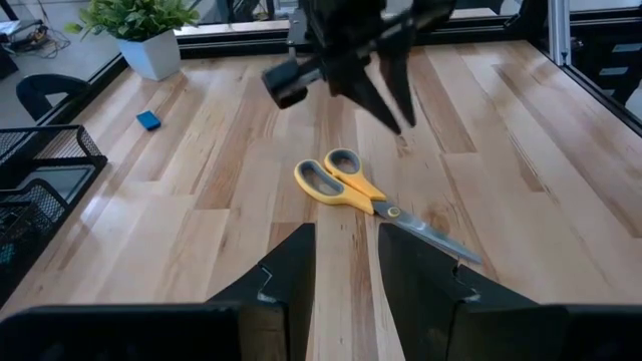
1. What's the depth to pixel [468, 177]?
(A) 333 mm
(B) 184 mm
A
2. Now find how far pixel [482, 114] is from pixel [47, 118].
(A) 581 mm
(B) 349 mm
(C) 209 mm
A
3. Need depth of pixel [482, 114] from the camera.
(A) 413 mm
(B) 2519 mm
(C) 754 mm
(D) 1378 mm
A
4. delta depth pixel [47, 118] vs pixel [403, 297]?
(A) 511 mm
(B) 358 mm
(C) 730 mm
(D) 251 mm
B
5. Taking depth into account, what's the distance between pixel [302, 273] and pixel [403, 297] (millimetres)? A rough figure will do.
30 mm
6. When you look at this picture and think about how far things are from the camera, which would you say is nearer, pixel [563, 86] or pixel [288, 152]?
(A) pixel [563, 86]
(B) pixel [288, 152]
B
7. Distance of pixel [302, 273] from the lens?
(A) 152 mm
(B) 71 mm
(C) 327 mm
B
